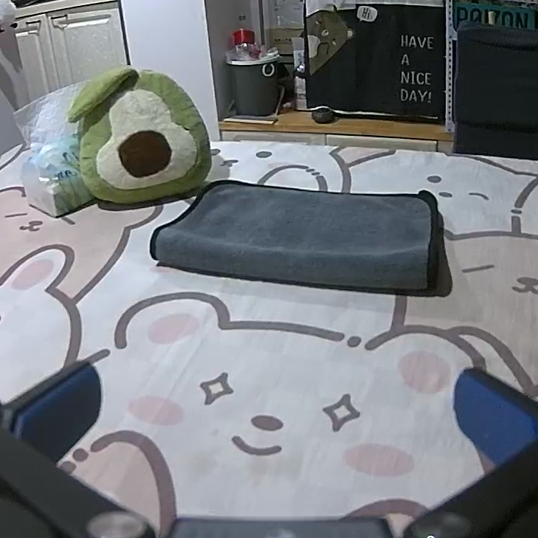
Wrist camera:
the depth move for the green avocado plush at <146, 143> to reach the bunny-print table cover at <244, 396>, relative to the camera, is closer
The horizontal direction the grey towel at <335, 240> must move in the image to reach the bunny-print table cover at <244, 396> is left.
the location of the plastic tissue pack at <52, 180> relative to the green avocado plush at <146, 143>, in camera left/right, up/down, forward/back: 0.133 m to the left, 0.045 m down and 0.001 m back
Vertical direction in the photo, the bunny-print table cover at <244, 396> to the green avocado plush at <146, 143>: up.
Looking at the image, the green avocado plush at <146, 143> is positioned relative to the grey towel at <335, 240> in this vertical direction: up.
